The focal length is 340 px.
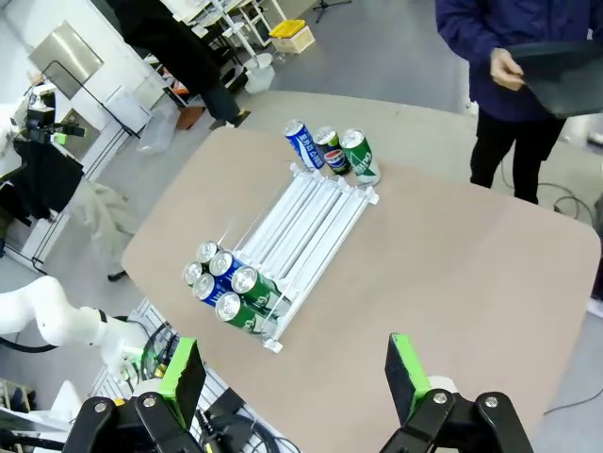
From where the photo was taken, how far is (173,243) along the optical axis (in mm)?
951

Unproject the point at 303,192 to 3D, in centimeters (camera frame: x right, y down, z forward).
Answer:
(0.3, -10.0, 80.7)

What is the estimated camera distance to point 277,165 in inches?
35.68

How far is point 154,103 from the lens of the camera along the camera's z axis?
149.81 inches

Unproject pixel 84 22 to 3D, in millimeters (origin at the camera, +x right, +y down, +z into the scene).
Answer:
(-2539, -2468, 2869)

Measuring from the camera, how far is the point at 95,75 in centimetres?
326.0

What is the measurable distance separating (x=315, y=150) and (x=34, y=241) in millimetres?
4332

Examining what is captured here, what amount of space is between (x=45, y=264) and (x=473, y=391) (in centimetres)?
470.1

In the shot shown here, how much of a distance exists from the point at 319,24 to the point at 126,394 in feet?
11.969

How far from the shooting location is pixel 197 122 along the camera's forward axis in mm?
3042

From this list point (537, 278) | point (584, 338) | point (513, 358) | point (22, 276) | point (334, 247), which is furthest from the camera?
point (22, 276)

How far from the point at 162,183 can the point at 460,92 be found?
244.2cm

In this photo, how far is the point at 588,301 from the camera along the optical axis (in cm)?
42.3

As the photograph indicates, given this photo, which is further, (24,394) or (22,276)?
(22,276)

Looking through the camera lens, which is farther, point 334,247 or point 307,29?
point 307,29

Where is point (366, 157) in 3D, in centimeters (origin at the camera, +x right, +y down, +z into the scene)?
(12.8, -15.3, 66.4)

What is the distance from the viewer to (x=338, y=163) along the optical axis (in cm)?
74.9

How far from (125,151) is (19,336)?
2.833 m

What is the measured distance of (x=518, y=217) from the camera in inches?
21.67

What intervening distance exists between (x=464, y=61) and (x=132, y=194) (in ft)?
9.983

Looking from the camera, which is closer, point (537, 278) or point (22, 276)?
point (537, 278)

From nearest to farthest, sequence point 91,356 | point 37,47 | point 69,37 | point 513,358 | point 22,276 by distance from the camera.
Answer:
point 513,358 < point 91,356 < point 37,47 < point 69,37 < point 22,276

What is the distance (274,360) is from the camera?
0.634 m
